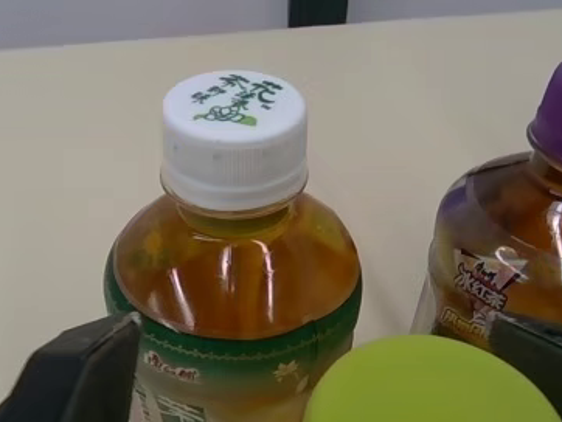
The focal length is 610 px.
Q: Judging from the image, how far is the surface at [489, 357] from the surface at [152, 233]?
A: approximately 87 millimetres
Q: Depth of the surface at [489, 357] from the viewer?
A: approximately 73 millimetres
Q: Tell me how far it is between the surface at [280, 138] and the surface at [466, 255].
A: approximately 66 millimetres
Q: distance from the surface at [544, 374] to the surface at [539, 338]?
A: approximately 6 millimetres
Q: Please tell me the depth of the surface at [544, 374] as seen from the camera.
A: approximately 83 millimetres
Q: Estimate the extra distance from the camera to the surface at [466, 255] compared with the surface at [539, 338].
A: approximately 70 millimetres
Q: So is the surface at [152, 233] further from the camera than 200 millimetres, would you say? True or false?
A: false
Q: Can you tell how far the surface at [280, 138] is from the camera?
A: approximately 118 millimetres
